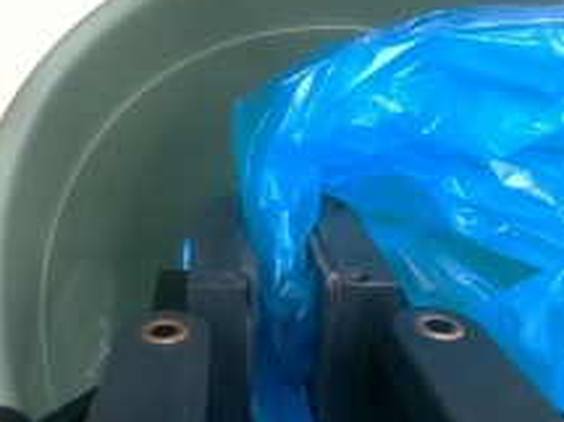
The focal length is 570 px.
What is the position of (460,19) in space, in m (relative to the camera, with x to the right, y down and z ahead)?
(0.040, -0.044, 0.134)

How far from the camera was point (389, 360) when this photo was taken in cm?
7.6

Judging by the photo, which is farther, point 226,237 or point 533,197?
point 533,197

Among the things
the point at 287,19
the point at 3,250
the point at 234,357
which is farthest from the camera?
the point at 287,19

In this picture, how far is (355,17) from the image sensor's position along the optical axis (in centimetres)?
20.7

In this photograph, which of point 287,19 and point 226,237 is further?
point 287,19

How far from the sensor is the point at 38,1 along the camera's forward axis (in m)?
0.43

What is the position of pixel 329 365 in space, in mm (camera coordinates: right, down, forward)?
(7, 23, 86)

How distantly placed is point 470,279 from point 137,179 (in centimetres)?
10.8

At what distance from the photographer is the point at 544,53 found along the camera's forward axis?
13.5 cm

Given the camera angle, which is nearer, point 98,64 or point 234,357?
point 234,357

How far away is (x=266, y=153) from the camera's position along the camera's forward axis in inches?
4.30

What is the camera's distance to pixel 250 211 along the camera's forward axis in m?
0.10

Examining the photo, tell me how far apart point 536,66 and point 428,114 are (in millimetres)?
27

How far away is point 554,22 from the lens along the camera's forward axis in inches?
5.38

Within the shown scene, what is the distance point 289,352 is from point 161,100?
11.9cm

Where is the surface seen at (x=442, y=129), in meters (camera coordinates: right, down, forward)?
(0.036, -0.019, 0.136)

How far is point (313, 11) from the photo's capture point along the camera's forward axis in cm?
20.2

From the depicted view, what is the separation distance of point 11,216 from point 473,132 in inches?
4.12

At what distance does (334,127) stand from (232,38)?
0.09 metres

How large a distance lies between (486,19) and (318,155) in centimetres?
5.2

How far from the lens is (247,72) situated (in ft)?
0.67

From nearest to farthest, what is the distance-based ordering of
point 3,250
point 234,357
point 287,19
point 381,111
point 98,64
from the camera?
point 234,357, point 3,250, point 381,111, point 98,64, point 287,19
